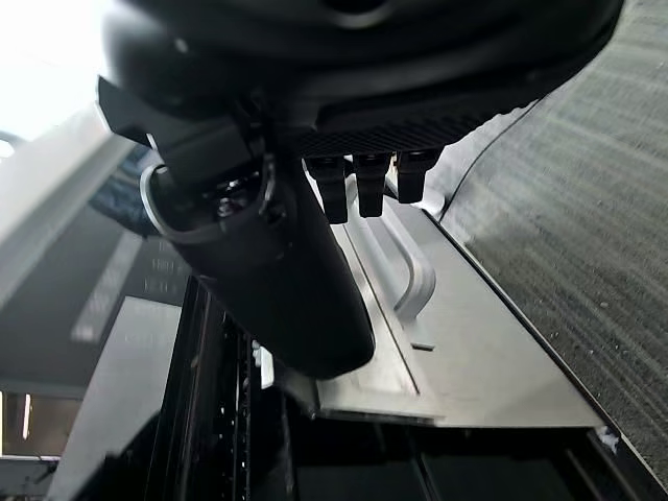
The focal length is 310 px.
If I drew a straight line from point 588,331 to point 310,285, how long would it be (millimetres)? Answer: The Euclidean distance from point 588,331 to point 310,285 measures 688 mm.
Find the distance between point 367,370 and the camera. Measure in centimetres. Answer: From the lens, point 367,370 is about 15.8 cm away.
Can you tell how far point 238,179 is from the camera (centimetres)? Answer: The camera is separated from point 238,179 by 5.7 cm.
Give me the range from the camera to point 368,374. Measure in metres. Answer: The z-distance from the camera to point 368,374 is 0.156 m.
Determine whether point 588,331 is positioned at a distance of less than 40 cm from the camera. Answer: No
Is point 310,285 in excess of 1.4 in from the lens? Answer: Yes
